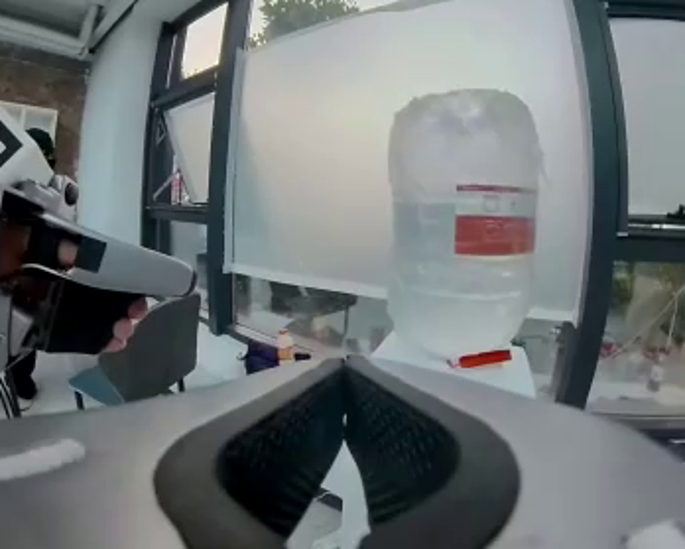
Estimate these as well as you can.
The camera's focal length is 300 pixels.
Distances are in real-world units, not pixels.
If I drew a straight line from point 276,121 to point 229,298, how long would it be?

About 0.99m

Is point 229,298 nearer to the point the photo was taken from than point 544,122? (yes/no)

No

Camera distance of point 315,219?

About 1.27m

